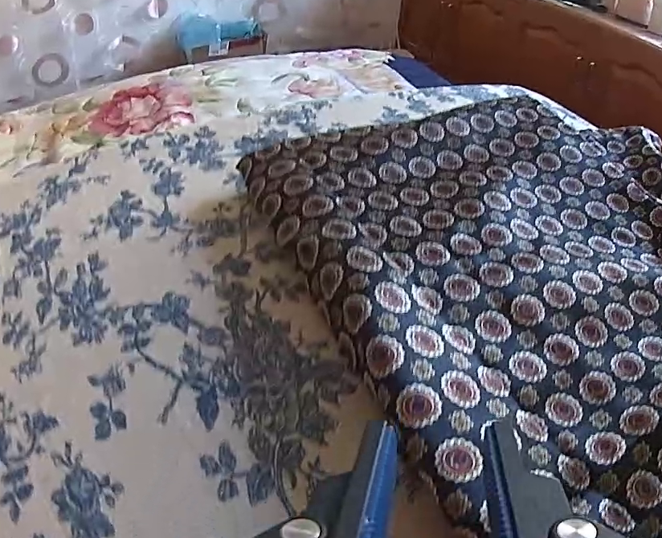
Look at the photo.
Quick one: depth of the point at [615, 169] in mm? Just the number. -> 304
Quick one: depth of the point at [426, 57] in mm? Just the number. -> 2058
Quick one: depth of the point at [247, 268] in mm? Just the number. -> 256
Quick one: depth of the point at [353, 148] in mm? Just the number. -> 307
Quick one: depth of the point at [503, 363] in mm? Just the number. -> 194
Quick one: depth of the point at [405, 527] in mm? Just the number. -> 152
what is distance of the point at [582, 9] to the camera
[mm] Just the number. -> 1331
